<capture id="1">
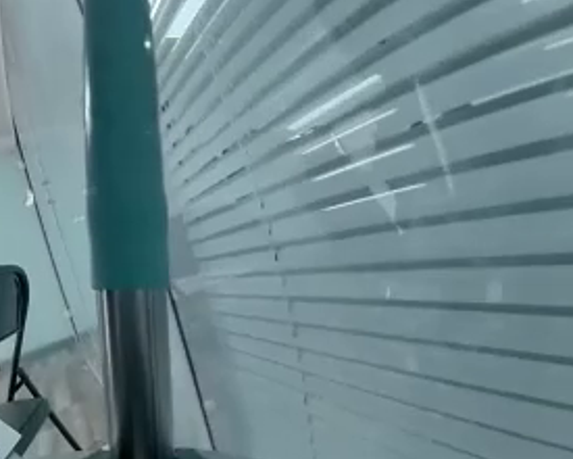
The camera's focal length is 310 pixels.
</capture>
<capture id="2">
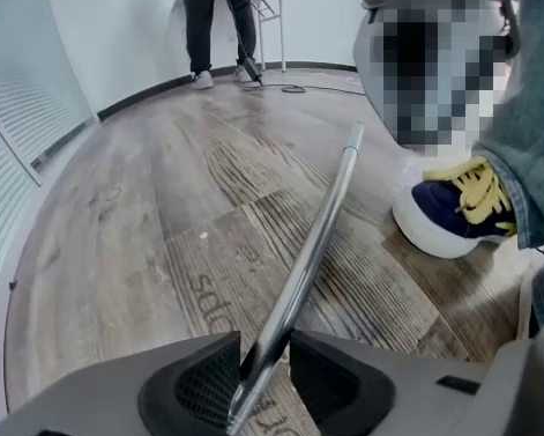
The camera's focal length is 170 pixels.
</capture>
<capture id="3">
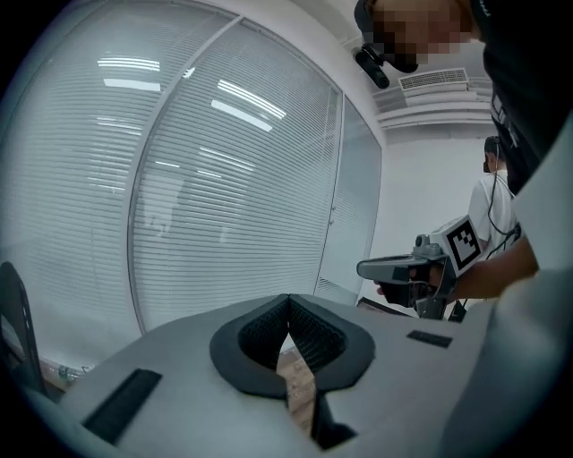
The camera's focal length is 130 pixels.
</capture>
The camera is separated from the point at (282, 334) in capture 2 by 3.7 inches.
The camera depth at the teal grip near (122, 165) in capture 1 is 3.1 inches.
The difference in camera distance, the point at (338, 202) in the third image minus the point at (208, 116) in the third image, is 24.0 inches.
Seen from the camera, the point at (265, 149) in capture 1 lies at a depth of 10.1 inches.
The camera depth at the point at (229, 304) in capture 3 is 24.9 inches.
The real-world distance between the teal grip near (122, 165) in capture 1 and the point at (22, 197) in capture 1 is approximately 150.9 inches.
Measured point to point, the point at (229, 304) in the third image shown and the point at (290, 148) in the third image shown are 37.2 inches apart.
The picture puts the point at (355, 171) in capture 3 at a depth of 46.7 inches.
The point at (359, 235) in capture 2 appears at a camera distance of 7.1 inches.
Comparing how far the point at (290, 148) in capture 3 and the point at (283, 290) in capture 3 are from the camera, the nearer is the point at (290, 148) in capture 3.
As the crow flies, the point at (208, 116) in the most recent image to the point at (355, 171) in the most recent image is 49.7 inches.
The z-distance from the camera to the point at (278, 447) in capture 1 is 13.3 inches.
